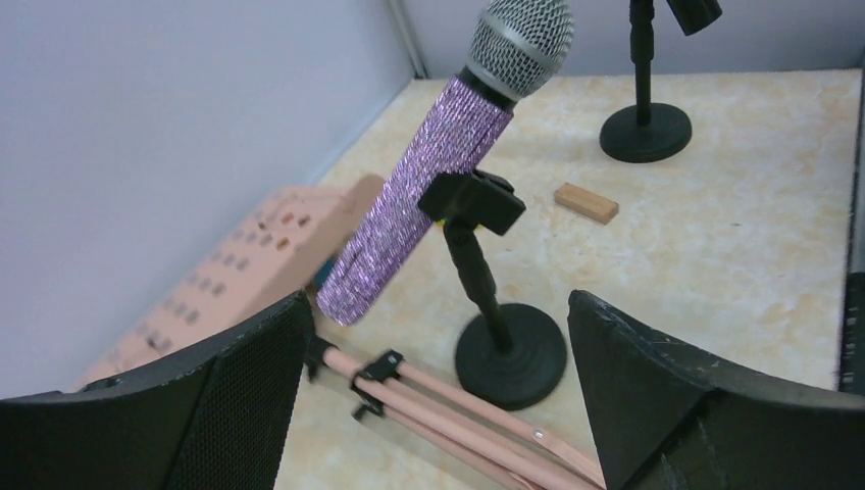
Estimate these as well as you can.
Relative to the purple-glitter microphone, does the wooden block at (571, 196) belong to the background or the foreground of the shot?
the background
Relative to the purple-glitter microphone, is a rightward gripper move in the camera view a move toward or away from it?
toward
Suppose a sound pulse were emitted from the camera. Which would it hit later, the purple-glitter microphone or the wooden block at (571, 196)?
the wooden block
